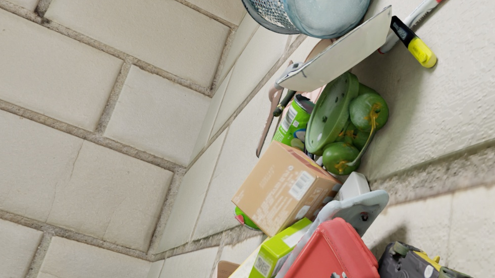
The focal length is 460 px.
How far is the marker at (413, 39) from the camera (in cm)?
54.5
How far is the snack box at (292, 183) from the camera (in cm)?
57.9
